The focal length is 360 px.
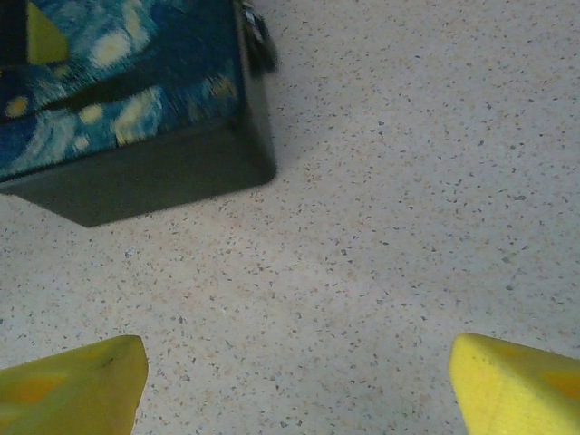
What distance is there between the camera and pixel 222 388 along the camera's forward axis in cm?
22.7

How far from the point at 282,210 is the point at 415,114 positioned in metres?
0.125

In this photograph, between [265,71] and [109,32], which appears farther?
[265,71]

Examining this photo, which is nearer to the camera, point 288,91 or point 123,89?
point 123,89

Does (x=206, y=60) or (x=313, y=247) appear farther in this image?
(x=313, y=247)

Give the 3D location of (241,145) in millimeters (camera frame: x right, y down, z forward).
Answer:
(-31, -47, 219)

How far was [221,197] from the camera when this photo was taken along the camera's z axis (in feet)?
0.912

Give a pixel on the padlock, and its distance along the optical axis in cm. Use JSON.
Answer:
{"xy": [257, 38], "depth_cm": 27.7}

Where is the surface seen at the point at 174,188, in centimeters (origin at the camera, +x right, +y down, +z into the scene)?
(-8.4, -2.3, 25.4)

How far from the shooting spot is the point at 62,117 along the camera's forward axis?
0.728 ft

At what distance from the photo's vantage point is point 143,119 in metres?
0.207

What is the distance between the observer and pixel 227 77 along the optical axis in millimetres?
204

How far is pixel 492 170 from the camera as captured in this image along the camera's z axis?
0.241 metres

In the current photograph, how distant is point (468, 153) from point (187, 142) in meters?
0.191

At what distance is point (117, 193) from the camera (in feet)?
0.808

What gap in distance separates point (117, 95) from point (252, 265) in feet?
0.460

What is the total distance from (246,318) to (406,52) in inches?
9.70

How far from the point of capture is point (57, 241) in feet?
0.972
